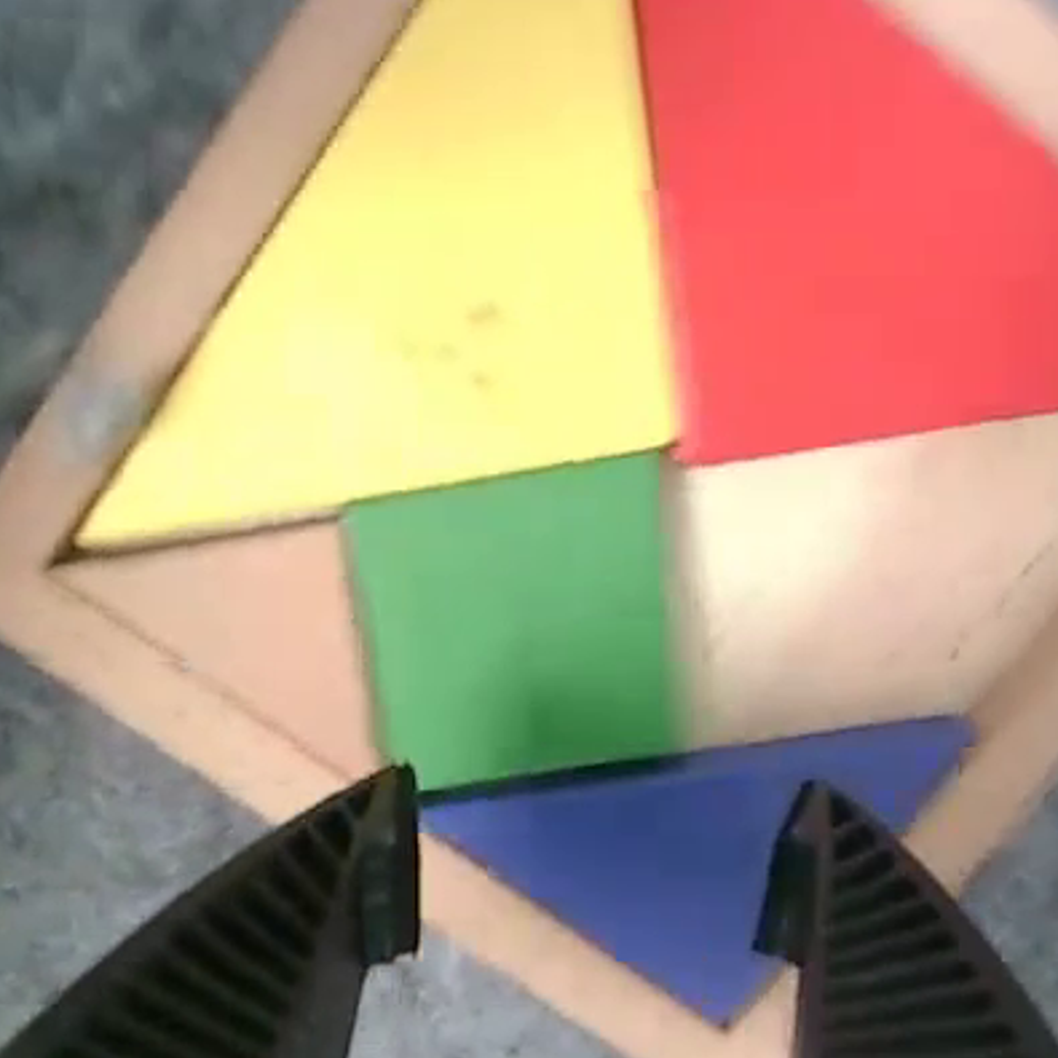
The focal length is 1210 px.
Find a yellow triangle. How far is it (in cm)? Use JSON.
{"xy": [435, 295], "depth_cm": 13.6}
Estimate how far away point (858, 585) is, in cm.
14.8
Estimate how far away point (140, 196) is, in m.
0.142
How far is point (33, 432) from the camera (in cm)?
14.3
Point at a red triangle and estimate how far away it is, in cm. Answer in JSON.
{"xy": [890, 245], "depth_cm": 13.3}
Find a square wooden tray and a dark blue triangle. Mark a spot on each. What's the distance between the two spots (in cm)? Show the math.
Square wooden tray: pixel (140, 379), depth ≈ 14.0 cm
Dark blue triangle: pixel (703, 837), depth ≈ 14.8 cm
Difference in the image plane ≈ 8.6 cm
Depth difference = 14.8 − 14.0 = 0.8 cm
Distance = √(difference in the image plane² + depth difference²) = √(8.6² + 0.8²) = 8.6 cm
